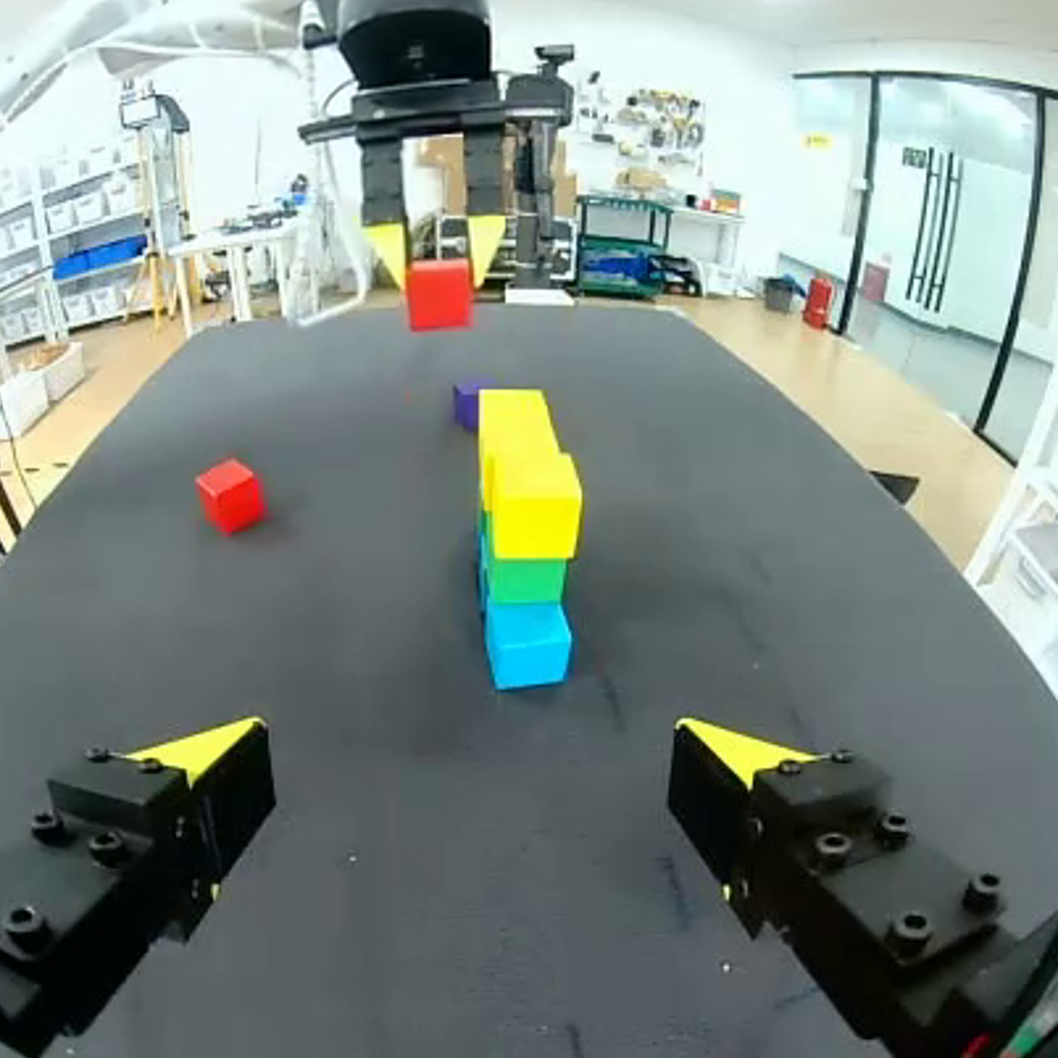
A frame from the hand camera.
Question: Does moving the blue cube located at x=530, y=638 a short way to the right in the image take it farther from the red cube located at x=230, y=493?
Answer: Yes.

Question: Would a depth camera at this viewpoint give the yellow cube located at x=535, y=493 a greater depth reading than the red cube located at x=230, y=493?
Answer: No.

Question: If the purple cube located at x=464, y=393 had been mistakenly moved to exactly where the red cube located at x=230, y=493 is, which way would it need to go back in the image, right or left?
Answer: Right.

Question: If the yellow cube located at x=535, y=493 were picked up and set down right beside the red cube located at x=230, y=493, would it have moved mostly away from the camera or toward the camera?
Answer: Away from the camera.

